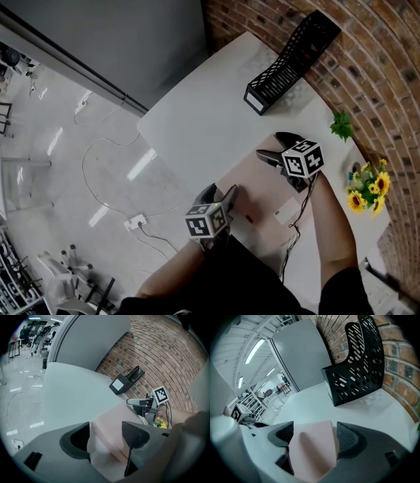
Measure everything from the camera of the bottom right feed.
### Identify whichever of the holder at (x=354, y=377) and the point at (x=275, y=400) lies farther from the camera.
The point at (x=275, y=400).

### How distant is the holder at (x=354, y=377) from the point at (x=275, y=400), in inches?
129.4 in.

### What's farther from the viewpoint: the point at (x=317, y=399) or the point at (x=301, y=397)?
The point at (x=301, y=397).

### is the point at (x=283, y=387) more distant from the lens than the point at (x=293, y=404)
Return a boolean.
True

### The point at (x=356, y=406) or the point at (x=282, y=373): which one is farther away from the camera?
The point at (x=282, y=373).

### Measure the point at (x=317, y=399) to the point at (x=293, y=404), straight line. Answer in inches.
6.5 in.

